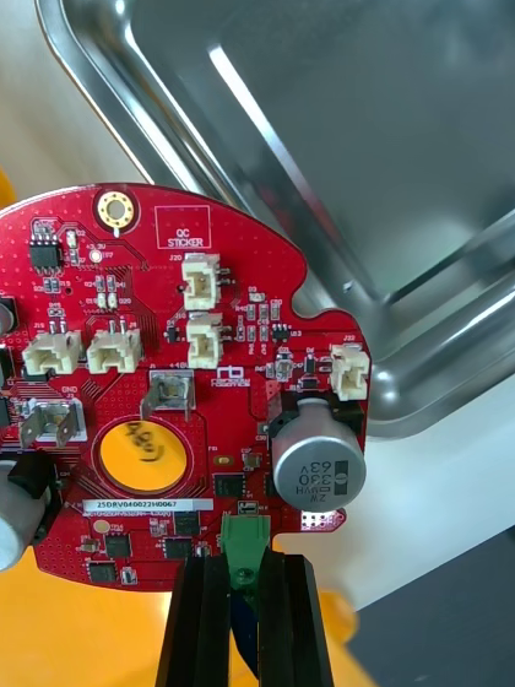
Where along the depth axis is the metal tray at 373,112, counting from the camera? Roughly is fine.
22 cm
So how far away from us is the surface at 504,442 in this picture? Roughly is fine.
27 cm
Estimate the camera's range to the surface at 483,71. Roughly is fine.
22 cm
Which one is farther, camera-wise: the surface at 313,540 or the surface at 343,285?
the surface at 313,540
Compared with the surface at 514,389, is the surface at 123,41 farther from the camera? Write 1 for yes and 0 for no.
0
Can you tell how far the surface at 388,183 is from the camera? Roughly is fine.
23 cm
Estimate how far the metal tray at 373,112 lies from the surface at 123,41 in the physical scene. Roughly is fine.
11 cm
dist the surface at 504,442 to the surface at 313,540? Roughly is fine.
12 cm
